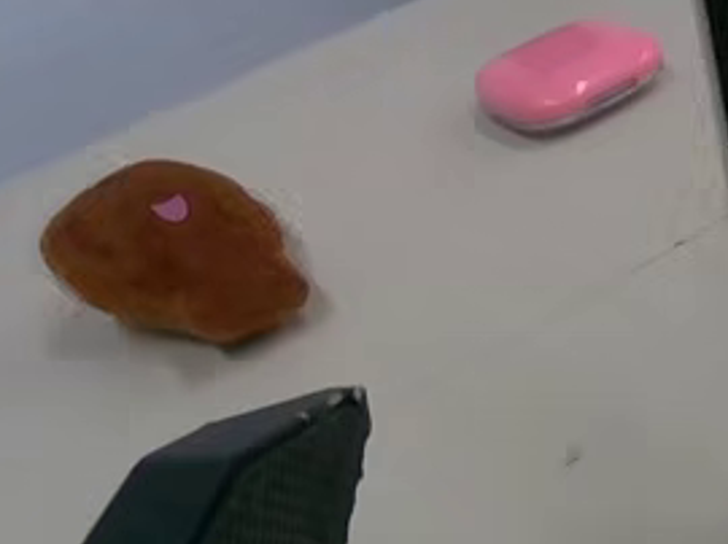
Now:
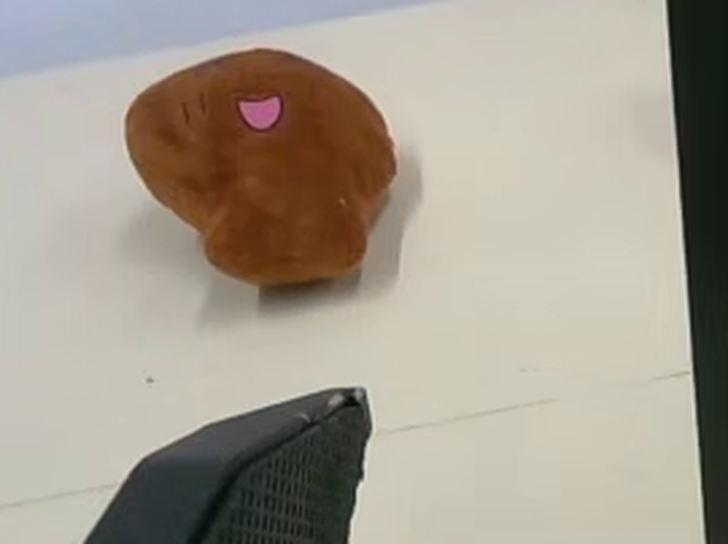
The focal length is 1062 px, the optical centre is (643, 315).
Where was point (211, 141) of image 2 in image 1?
[139, 242]
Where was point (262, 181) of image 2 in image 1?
[205, 260]
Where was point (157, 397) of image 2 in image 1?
hidden
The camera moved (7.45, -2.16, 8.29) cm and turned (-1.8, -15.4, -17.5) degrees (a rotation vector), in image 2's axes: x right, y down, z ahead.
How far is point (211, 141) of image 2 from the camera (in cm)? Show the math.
Match in image 1: (139, 242)
Lens distortion: small
With the camera's turn undone = (139, 242) rotated by (1.8, 15.4, 17.5) degrees = (496, 120)
Disparity in x = 496 − 211 = 285 px
Pixels from centre = 496 − 643 = -147 px
Depth = (focal length × move right − pixels from centre × move ahead) ÷ disparity = (1062 × 7.45 − (-147) × 8.29) ÷ 285 = (7911.9 − (-1218.63)) ÷ 285 = 9130.53 ÷ 285 = 32.0 cm
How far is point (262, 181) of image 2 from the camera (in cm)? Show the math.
Match in image 1: (205, 260)
Lens distortion: small
With the camera's turn undone = (205, 260) rotated by (1.8, 15.4, 17.5) degrees = (546, 152)
Disparity in x = 546 − 262 = 284 px
Pixels from centre = 546 − 643 = -97 px
Depth = (focal length × move right − pixels from centre × move ahead) ÷ disparity = (1062 × 7.45 − (-97) × 8.29) ÷ 284 = (7911.9 − (-804.13)) ÷ 284 = 8716.03 ÷ 284 = 30.7 cm
